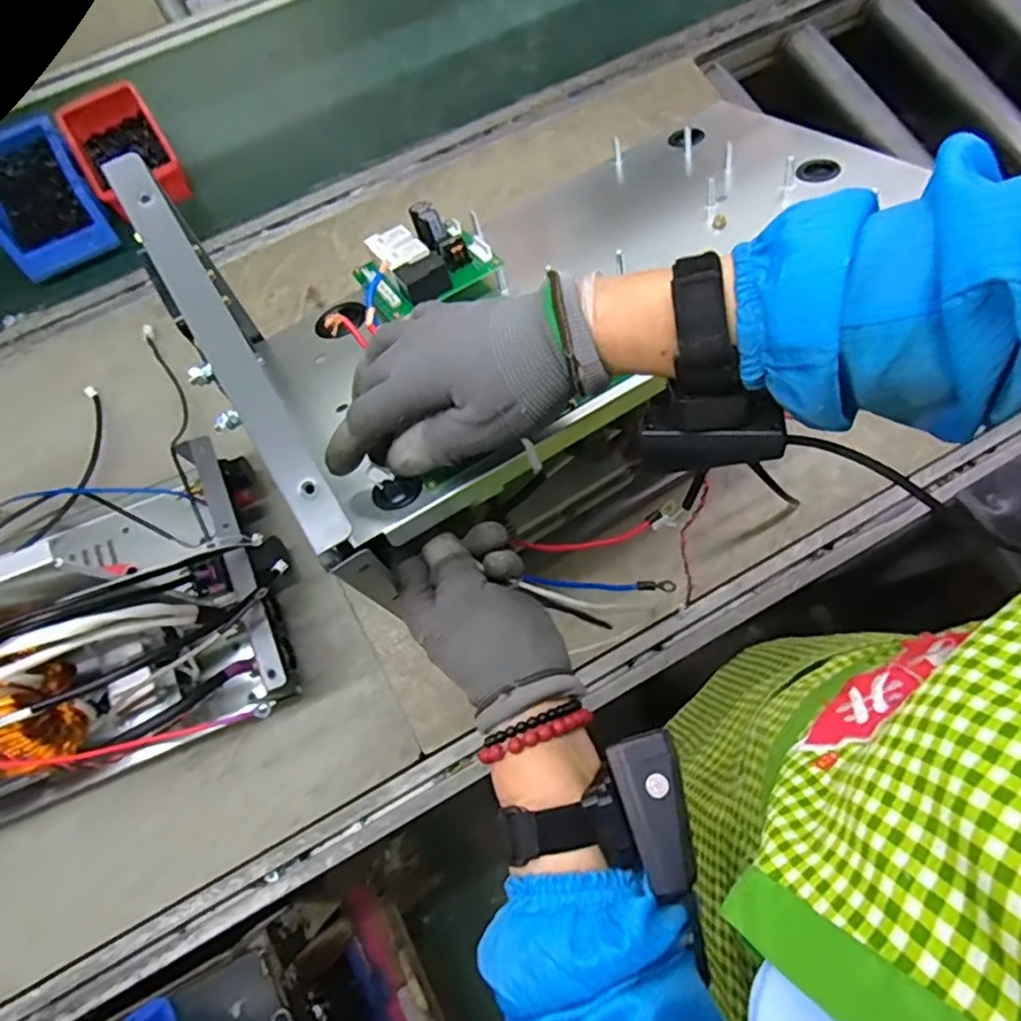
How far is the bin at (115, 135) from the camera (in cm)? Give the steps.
Endpoints: (109, 84), (175, 203)
Actual span: about 16.4 cm
Span in the image = sqrt((175 - 109)^2 + (203 - 84)^2) = 136 px
Focal length: about 640 px
Depth = focal length * actual span / span in the image = 640 * 16.4 / 136 = 77.2 cm
